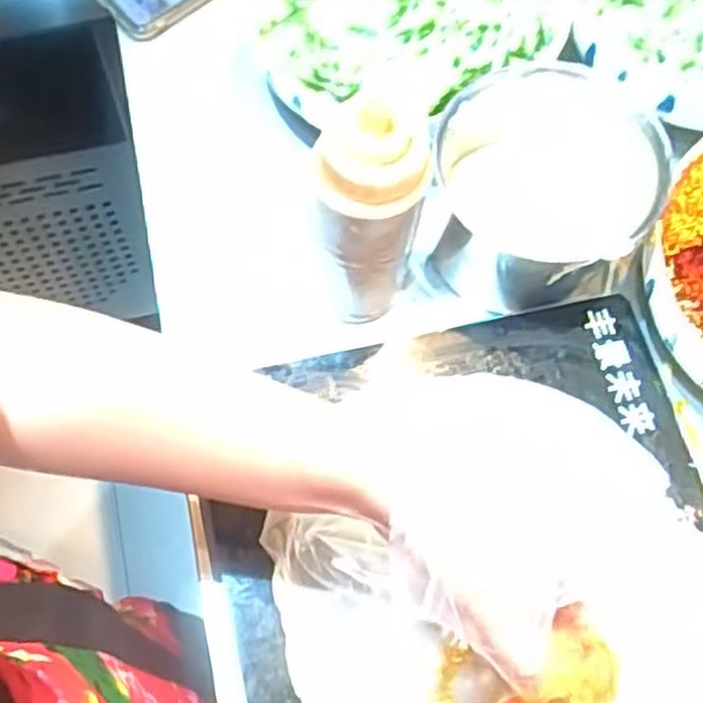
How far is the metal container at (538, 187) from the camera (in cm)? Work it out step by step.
Opposite edges: (552, 62), (552, 304)
True size: about 16.3 cm
Apparent size = 304 - 62 = 242 px
Focal length: about 810 px
Distance from the camera = focal length * true size / apparent size = 810 * 16.3 / 242 = 54.6 cm
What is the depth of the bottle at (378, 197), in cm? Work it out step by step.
Opposite edges: (371, 96), (371, 321)
True size: about 13.5 cm
Apparent size = 321 - 96 = 225 px
Distance from the camera = focal length * true size / apparent size = 810 * 13.5 / 225 = 48.6 cm
